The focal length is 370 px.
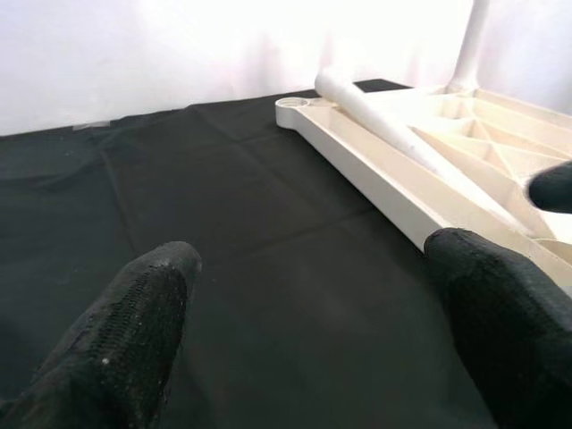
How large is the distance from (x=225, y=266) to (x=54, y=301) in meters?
0.13

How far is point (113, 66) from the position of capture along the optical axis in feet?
1.86

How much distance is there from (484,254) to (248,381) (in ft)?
0.59

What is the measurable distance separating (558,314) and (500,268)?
1.3 cm

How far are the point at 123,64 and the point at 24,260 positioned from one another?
1.257 feet

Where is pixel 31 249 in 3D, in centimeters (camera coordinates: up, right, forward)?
(-3.3, -21.9, 31.2)

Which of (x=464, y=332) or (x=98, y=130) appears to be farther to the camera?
(x=98, y=130)

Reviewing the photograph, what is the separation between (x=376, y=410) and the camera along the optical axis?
0.20 metres

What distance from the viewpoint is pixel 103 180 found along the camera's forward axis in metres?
0.41

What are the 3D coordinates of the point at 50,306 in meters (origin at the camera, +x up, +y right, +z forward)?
(-0.068, -0.170, 0.262)

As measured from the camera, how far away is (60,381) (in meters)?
0.06

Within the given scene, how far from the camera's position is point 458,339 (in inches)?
3.30

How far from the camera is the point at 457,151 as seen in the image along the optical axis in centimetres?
39.6

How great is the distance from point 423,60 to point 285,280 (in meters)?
0.77

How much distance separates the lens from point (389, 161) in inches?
15.92

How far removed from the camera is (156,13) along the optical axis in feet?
1.83

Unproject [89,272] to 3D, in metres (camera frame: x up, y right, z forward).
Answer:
(-0.048, -0.157, 0.290)

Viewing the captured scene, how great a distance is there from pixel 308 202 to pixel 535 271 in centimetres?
30.7

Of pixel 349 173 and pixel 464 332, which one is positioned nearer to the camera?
pixel 464 332

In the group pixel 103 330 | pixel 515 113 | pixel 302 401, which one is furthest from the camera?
pixel 515 113

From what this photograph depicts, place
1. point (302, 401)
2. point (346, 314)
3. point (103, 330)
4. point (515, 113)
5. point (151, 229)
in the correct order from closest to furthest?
point (103, 330)
point (302, 401)
point (346, 314)
point (151, 229)
point (515, 113)

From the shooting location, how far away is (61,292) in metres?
0.27

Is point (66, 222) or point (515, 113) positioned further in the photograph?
point (515, 113)
